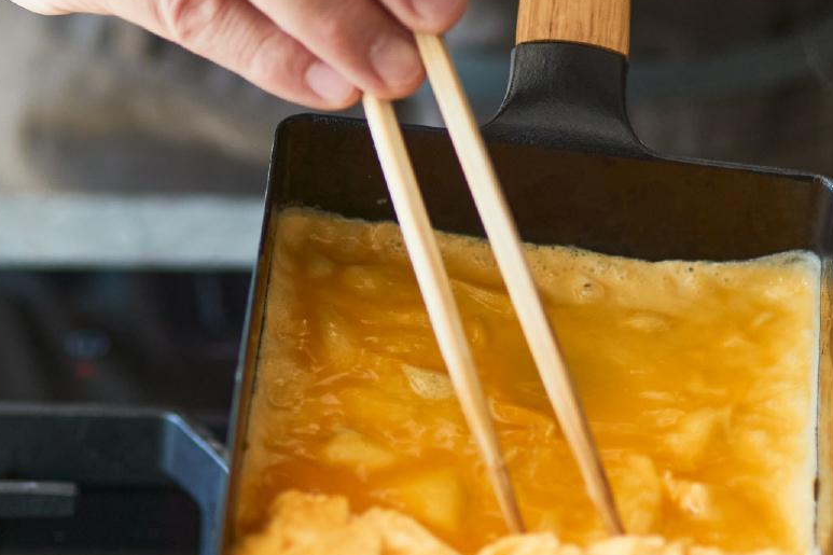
how far away is the pair of chopsticks from the camera in this shot
550 millimetres from the camera.

Need the closer of pixel (31, 525) and the wooden chopstick at (518, 275) to the camera.
The wooden chopstick at (518, 275), by the look of it.

What distance separates the black metal handle collar from the camera?
I'd say 622 millimetres.

